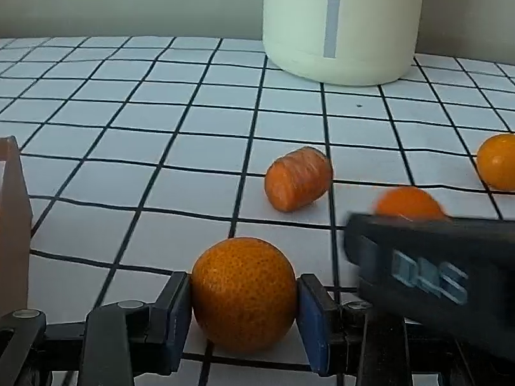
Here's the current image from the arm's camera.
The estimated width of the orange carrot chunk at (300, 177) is 3.4 cm.
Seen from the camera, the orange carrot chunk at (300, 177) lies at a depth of 21.9 cm.
